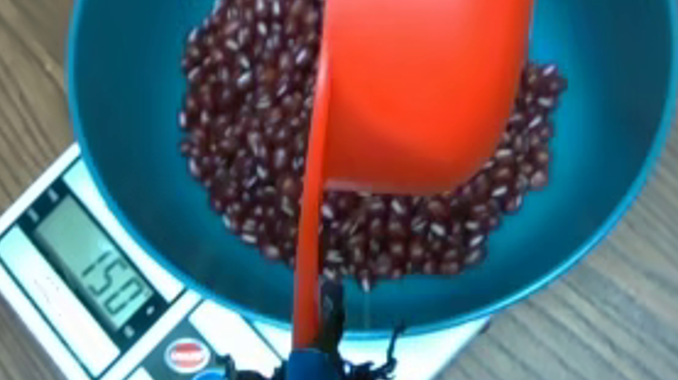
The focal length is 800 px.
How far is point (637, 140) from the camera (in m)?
0.211
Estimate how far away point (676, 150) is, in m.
0.302
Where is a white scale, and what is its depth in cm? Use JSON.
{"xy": [133, 337], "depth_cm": 28.1}
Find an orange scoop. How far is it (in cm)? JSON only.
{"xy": [427, 13], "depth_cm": 12.6}
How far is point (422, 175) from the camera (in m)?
0.140
